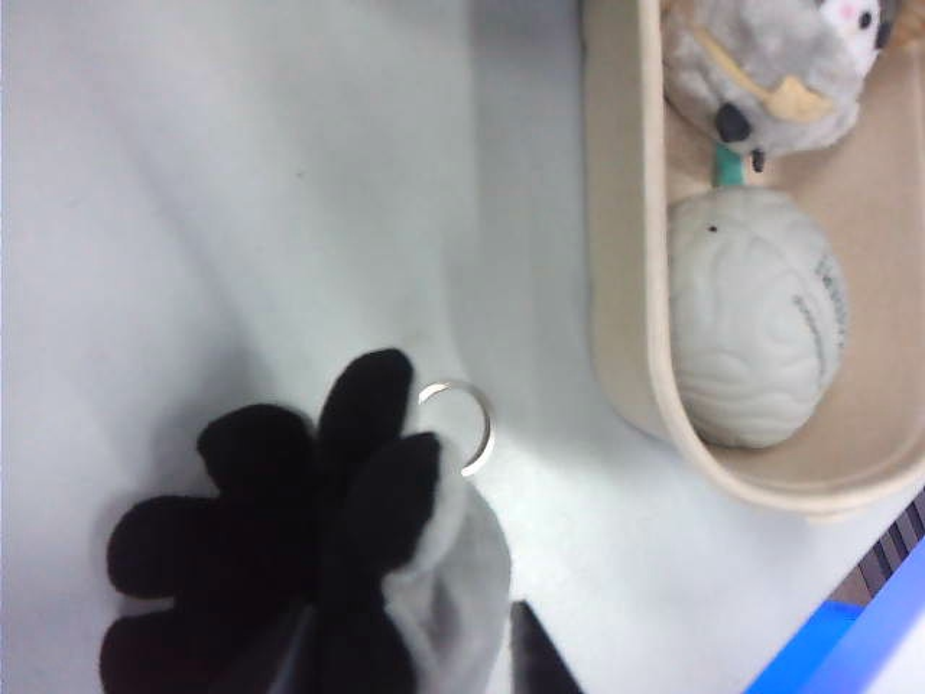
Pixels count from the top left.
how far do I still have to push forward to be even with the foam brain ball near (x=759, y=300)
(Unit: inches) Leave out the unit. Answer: 3.1
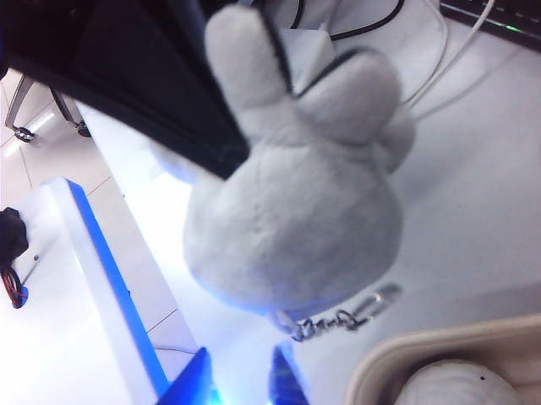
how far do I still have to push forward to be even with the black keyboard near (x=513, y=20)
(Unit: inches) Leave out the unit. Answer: 8.4
